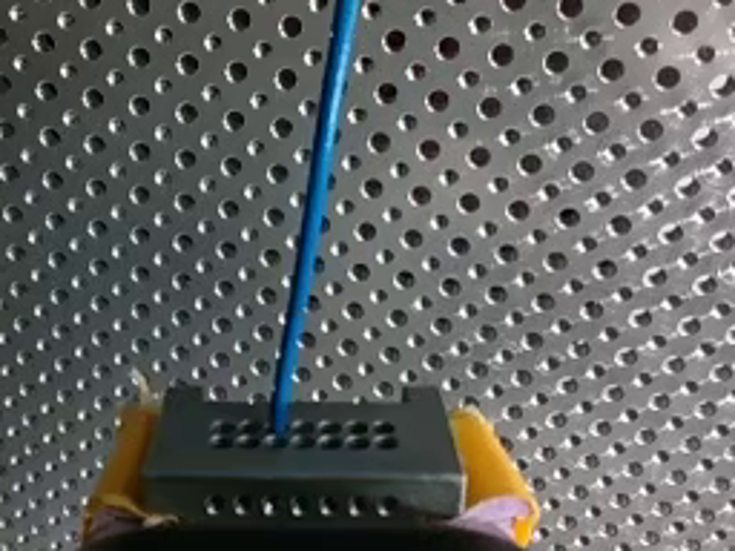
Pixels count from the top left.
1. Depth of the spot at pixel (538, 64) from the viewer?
334 mm or so.
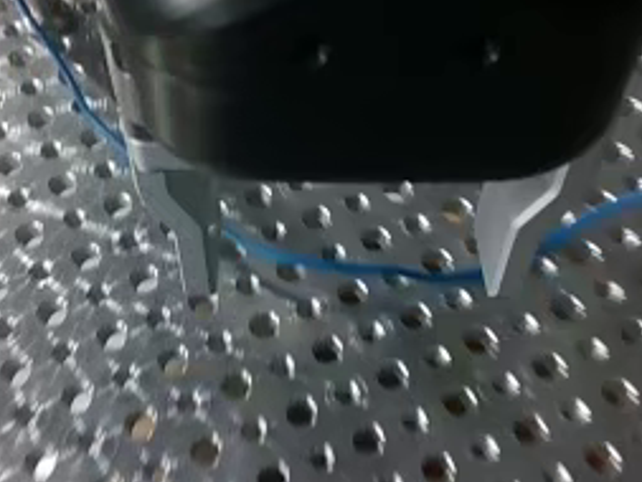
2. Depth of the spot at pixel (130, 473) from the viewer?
208 mm or so.
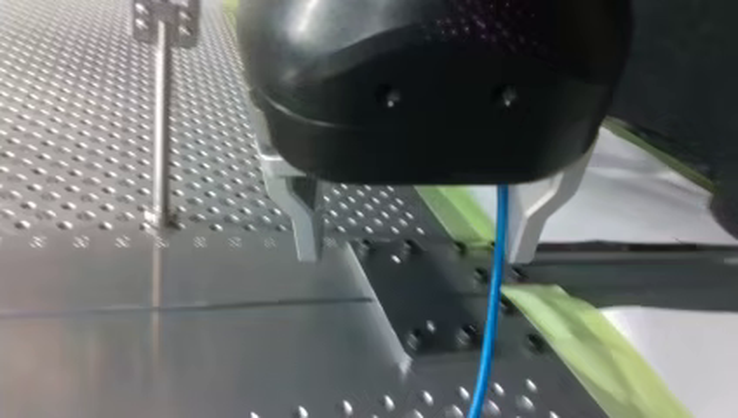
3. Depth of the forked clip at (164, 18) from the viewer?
258 mm or so.
